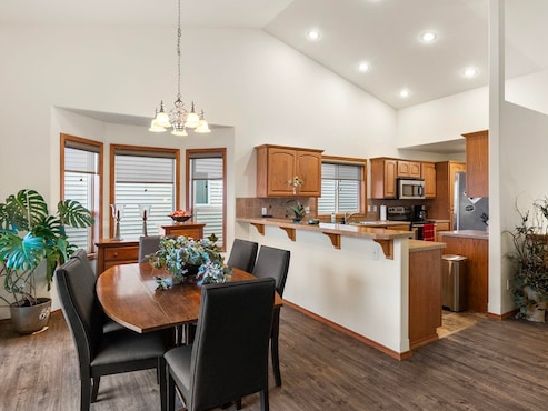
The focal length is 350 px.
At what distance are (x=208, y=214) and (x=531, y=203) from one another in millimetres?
4287

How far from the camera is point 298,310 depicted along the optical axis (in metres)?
4.30

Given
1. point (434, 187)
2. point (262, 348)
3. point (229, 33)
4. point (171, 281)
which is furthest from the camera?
point (434, 187)

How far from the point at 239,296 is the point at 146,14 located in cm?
382

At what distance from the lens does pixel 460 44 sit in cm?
491

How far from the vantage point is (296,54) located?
18.8 ft

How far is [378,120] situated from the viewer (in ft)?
22.5

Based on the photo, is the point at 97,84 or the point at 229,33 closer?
the point at 97,84

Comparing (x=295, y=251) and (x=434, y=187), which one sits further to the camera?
(x=434, y=187)

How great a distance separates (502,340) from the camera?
11.2 ft

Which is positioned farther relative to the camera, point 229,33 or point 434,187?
point 434,187

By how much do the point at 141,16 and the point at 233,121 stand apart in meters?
1.72

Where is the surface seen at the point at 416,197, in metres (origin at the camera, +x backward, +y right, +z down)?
(-7.03, 2.82, -0.17)

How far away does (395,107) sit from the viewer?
7.07 meters

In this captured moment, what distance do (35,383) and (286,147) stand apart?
3.97m

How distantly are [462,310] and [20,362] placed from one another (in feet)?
15.2

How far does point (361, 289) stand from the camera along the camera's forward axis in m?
3.38

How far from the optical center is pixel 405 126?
701 cm

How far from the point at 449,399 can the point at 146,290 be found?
7.19 ft

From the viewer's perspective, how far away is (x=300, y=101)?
5800mm

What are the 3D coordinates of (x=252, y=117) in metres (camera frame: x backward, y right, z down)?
(-5.28, -0.32, -1.33)

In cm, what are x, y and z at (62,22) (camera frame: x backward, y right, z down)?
(-390, -237, -205)

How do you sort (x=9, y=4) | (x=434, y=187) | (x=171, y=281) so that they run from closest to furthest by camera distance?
(x=171, y=281) < (x=9, y=4) < (x=434, y=187)
